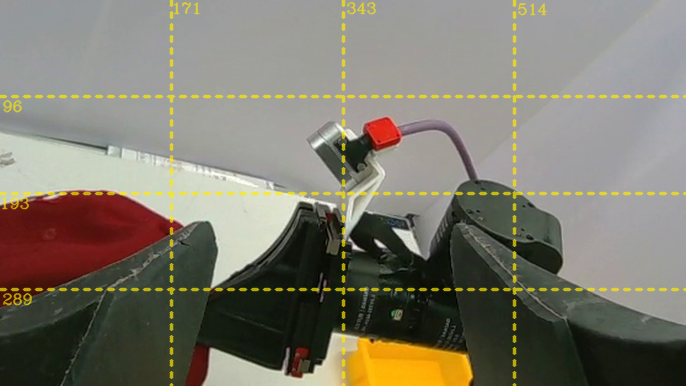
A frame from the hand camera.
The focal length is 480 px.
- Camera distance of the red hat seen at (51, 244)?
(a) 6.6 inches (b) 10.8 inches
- (b)
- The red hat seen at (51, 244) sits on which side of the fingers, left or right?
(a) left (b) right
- (a)
